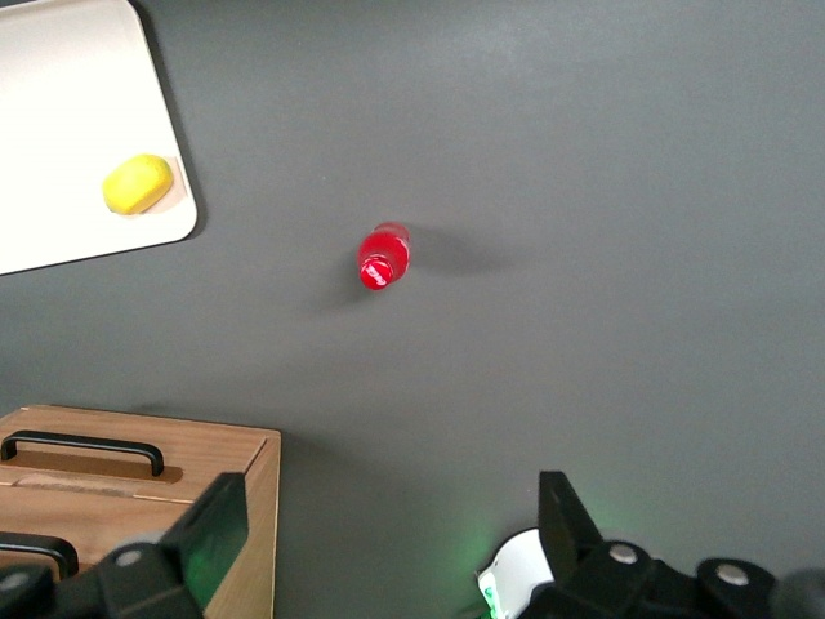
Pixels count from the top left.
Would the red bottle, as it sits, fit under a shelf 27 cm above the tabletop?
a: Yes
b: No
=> a
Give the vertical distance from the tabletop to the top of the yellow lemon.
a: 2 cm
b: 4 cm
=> b
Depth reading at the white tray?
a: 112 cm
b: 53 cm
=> b
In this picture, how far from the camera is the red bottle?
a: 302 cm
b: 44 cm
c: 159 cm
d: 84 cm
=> b
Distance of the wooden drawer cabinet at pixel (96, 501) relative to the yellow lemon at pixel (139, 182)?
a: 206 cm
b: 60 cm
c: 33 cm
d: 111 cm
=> c
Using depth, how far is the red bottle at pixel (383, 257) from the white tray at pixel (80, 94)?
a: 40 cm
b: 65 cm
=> a
